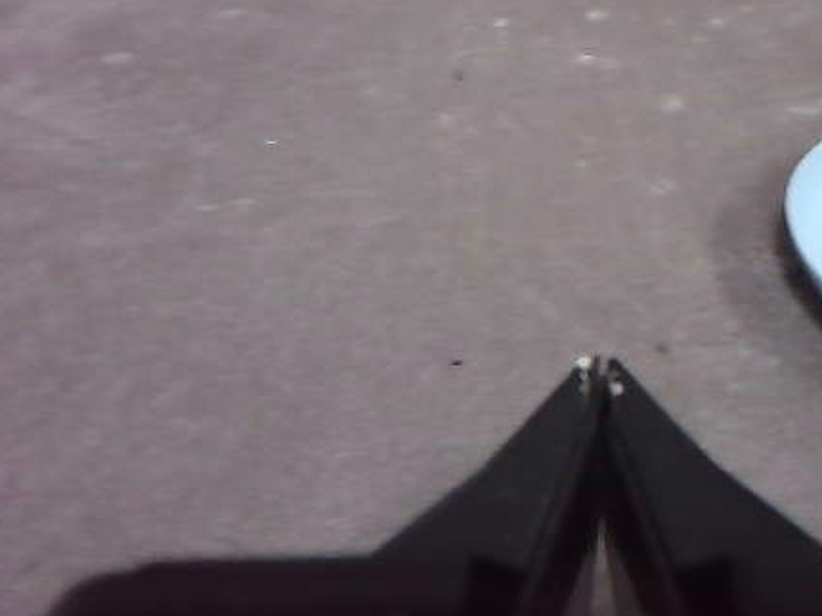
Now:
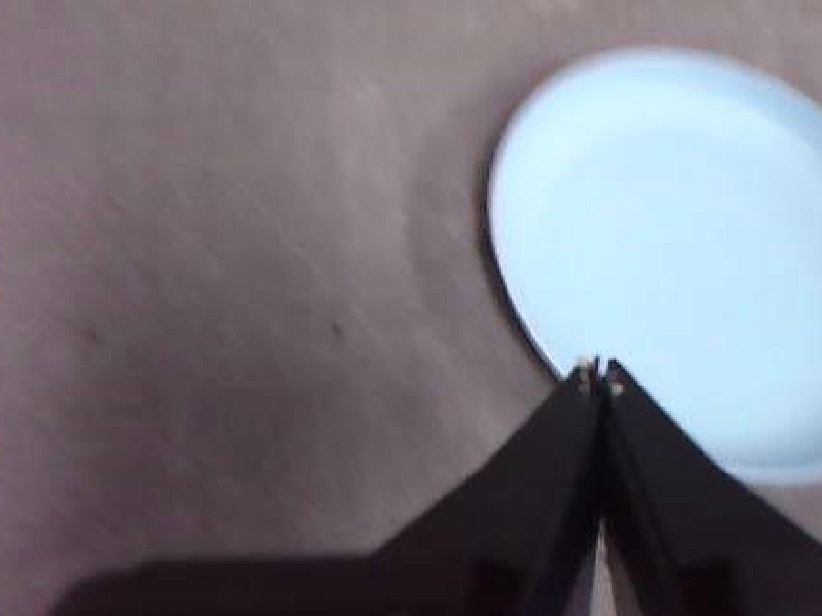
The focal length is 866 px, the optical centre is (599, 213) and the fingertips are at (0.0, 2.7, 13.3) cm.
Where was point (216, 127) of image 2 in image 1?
[541, 220]
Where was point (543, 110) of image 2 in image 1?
[818, 162]
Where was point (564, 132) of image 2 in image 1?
out of view
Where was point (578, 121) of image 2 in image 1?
out of view
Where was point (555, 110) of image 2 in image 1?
out of view
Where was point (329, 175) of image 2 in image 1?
[638, 242]
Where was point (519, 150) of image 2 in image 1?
[804, 199]
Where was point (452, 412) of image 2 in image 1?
[787, 409]
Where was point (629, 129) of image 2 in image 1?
out of view
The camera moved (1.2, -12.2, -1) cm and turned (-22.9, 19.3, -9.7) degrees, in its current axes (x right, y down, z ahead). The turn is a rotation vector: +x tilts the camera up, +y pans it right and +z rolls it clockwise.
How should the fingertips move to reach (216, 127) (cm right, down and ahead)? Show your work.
Same point in image 1: (541, 220)
Lens distortion: small
Corrected for the turn = (541, 220) rotated by (22.9, -19.3, 9.7) degrees = (239, -203)
Disparity in y = -203 - 127 = -330 px
Pixels from centre = -203 - 213 = -416 px
Depth = (focal length * move down - pixels from centre * move ahead) / disparity = (866 * (-12.2) - (-416) * (-1)) / (-330) = (-10565.2 - 416) / (-330) = -10981.2 / (-330) = 33.3 cm
Right of the camera = (x - centre x) * depth / focal length = (216 - 599) * 33.3 / 866 = -14.7 cm
Down from the camera = (y - centre y) * depth / focal length = (127 - 213) * 33.3 / 866 = -3.3 cm
From the fingertips = (right, down, depth) - fingertips = (-14.7, -3.3, 33.3) - (0.0, 2.7, 13.3) = (-14.7, -6.0, 20.0) cm
Between the fingers? no
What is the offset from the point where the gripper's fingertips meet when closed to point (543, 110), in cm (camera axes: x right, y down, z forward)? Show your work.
Same point in image 1: (818, 162)
Lens distortion: small
Corrected for the turn = (818, 162) rotated by (22.9, -19.3, 9.7) degrees = (563, -192)
Disparity in y = -192 - 110 = -302 px
Pixels from centre = -192 - 213 = -405 px
Depth = (focal length * move down - pixels from centre * move ahead) / disparity = (866 * (-12.2) - (-405) * (-1)) / (-302) = (-10565.2 - 405) / (-302) = -10970.2 / (-302) = 36.3 cm
Right of the camera = (x - centre x) * depth / focal length = (543 - 599) * 36.3 / 866 = -2.3 cm
Down from the camera = (y - centre y) * depth / focal length = (110 - 213) * 36.3 / 866 = -4.3 cm
From the fingertips = (right, down, depth) - fingertips = (-2.3, -4.3, 36.3) - (0.0, 2.7, 13.3) = (-2.3, -7.0, 23.0) cm
Between the fingers? no
